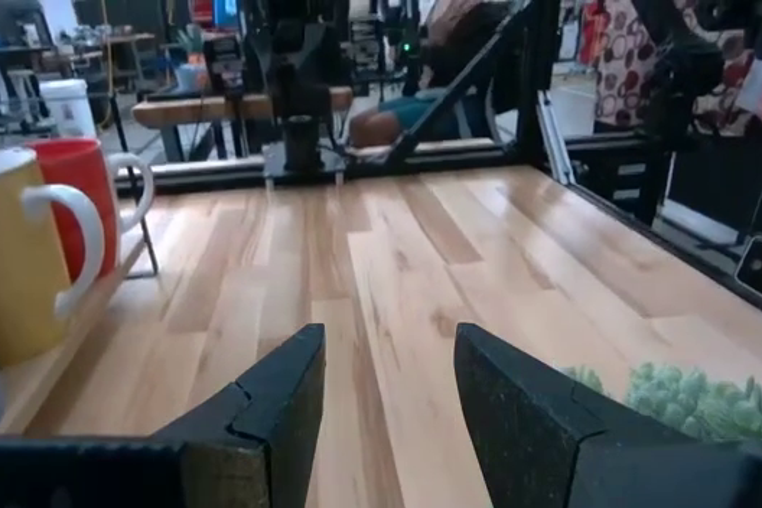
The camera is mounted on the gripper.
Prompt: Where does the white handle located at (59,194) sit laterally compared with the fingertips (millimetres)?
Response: Left 179 millimetres.

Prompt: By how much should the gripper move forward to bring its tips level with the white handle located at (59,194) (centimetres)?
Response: 16.7 centimetres.

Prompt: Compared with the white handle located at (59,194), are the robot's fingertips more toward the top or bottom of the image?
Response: Bottom.

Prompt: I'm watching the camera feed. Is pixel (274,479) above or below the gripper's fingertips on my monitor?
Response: Below.

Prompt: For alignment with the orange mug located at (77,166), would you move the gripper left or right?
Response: Left.

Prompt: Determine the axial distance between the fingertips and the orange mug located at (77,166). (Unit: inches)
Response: 10.1 inches.

